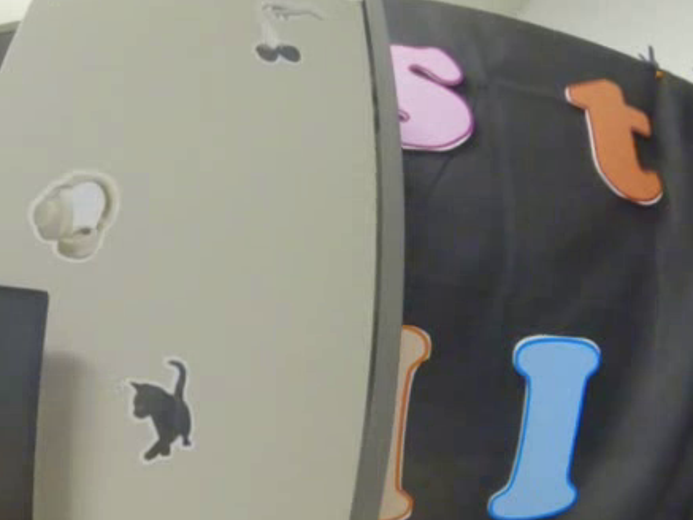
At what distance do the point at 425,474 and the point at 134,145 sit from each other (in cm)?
60.8

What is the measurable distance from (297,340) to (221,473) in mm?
95

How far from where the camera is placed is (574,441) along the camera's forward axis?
2.234ft

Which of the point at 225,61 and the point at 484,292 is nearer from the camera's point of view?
the point at 225,61

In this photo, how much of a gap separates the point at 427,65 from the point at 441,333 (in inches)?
19.47

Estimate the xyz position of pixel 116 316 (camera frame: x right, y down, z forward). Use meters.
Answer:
(-0.112, 0.030, 0.229)

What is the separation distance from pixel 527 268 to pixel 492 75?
380mm

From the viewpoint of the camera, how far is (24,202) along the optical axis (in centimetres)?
21.3

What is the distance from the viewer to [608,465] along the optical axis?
0.677 metres

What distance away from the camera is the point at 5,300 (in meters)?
0.197

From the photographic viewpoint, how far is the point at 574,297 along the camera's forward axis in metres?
0.730

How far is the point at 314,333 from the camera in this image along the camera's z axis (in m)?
0.293

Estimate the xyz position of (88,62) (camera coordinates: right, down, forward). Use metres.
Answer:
(-0.136, -0.137, 0.248)

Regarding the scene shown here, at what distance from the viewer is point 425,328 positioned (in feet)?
2.272

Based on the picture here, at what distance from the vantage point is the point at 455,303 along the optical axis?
2.315 ft

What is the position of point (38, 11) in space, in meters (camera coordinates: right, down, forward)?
(-0.166, -0.184, 0.235)

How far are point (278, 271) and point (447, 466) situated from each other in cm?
51.5

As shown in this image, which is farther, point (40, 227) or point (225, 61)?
point (225, 61)

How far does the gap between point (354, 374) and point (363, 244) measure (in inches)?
3.65

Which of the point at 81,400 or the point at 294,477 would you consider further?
the point at 294,477

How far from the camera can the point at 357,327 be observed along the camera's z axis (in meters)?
0.311

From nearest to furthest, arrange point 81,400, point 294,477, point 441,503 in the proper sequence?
point 81,400 < point 294,477 < point 441,503

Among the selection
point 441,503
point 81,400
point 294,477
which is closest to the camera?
point 81,400
